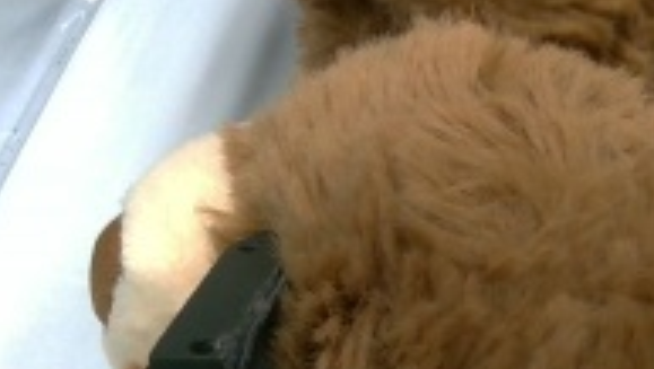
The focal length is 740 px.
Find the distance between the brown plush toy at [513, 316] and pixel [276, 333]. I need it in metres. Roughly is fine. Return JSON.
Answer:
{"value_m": 0.03}
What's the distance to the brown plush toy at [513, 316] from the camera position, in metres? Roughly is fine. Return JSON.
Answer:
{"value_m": 0.07}
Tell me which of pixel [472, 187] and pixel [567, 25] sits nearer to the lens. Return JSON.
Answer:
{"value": "pixel [472, 187]"}
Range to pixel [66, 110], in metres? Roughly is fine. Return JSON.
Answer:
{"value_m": 0.29}
